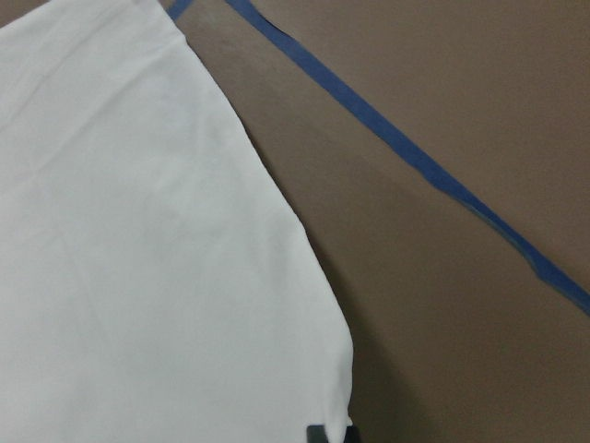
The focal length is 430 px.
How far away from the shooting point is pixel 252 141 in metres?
0.240

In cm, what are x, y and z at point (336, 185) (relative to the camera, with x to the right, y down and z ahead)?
(2.1, -1.8, 22.7)

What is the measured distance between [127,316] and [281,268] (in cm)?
9.6

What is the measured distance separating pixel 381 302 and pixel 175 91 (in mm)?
170

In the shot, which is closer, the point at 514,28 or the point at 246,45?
the point at 514,28

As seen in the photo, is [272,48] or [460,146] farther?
[272,48]

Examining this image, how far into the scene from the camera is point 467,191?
0.211 metres

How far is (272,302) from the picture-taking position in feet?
0.708

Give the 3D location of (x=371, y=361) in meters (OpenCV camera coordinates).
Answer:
(0.037, 0.070, 0.212)

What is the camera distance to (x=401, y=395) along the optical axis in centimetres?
20.6

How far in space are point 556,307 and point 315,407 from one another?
0.391 feet

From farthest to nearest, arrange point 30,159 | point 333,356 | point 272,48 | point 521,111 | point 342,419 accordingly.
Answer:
point 30,159, point 272,48, point 521,111, point 333,356, point 342,419

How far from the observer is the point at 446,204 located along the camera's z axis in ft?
0.697

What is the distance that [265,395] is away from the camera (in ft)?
0.682

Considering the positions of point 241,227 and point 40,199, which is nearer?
point 241,227

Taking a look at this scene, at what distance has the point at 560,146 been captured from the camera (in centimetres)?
20.3

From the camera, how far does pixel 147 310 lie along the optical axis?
23.9 cm

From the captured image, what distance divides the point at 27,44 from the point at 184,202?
168 mm

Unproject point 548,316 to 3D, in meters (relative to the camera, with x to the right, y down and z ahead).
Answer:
(0.116, 0.044, 0.196)

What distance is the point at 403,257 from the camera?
0.214 metres

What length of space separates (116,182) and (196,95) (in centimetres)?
7.0

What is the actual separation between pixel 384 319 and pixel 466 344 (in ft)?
0.129

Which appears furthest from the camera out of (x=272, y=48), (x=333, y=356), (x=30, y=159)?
(x=30, y=159)
